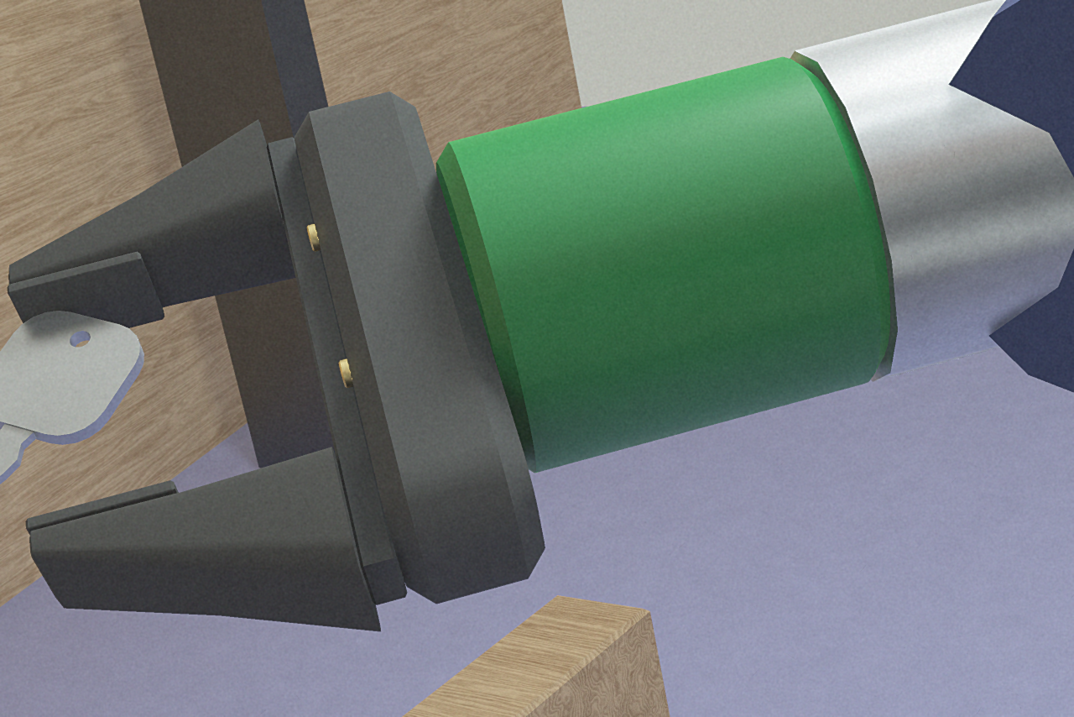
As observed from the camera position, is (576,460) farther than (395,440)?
Yes

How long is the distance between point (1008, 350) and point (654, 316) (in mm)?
69

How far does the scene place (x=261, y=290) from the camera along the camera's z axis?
3.091 metres

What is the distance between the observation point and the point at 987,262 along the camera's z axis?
311 millimetres

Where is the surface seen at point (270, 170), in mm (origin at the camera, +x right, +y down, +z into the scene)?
(-52, -37, 350)

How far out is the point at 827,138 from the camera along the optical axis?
0.308 meters

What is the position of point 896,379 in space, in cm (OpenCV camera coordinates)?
(61.9, 3.5, 308.9)

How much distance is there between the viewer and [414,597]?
2.620 m

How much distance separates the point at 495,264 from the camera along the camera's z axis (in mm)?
301

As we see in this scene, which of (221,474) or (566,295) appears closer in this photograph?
(566,295)

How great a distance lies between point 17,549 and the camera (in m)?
2.928

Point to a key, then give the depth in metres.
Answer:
[62, 381], 0.330 metres

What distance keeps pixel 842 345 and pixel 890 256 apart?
18 millimetres

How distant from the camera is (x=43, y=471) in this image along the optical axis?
9.821 ft

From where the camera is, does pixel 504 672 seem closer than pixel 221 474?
Yes

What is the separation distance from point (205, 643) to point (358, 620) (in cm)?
238.1

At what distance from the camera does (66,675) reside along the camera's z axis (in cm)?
259.4

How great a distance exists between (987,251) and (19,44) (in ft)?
9.458
